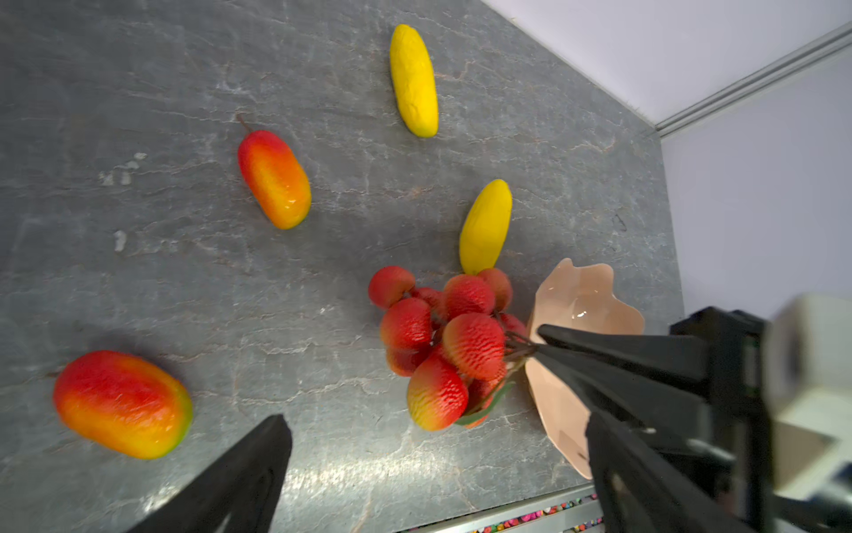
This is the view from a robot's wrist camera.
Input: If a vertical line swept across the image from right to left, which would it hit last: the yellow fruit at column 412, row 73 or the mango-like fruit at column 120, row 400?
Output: the mango-like fruit
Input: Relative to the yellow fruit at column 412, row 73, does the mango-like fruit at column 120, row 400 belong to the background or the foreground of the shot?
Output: the foreground
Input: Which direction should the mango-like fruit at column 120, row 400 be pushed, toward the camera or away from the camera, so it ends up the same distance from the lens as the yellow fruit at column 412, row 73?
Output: away from the camera
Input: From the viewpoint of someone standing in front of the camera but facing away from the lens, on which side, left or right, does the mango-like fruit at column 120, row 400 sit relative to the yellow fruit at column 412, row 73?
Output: left
